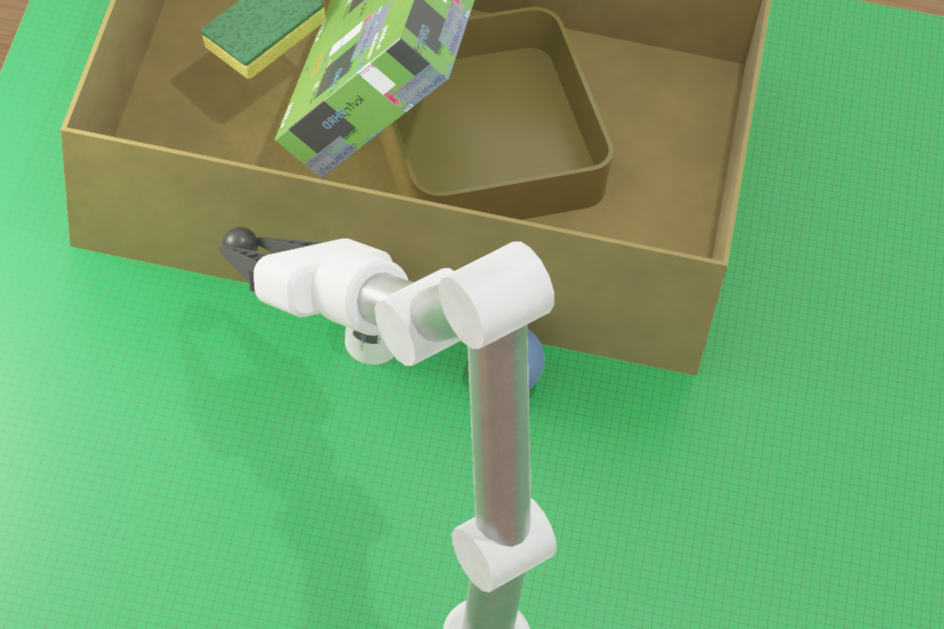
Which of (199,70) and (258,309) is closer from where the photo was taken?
(258,309)

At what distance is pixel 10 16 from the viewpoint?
3.382 meters

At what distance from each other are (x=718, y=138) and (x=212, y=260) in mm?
531

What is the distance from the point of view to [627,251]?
7.033 ft

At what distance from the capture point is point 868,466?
87.69 inches

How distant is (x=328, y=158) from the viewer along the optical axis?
222.1 cm

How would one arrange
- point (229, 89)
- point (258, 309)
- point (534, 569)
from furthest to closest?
point (229, 89) > point (258, 309) > point (534, 569)

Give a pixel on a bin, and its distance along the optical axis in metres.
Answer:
(505, 125), 2.423 metres

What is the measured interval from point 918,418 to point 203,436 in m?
0.659

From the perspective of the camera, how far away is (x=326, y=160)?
2.223m

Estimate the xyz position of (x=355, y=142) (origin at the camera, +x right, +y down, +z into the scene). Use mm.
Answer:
(-105, -155, 2203)

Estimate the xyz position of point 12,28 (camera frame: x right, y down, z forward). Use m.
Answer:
(-0.634, -0.394, 3.368)

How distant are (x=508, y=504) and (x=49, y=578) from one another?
455 mm

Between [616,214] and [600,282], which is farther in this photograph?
[616,214]

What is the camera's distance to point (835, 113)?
247.7 centimetres

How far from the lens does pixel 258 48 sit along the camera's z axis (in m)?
2.303

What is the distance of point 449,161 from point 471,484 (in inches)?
14.45

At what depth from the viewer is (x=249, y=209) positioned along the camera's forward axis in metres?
2.201
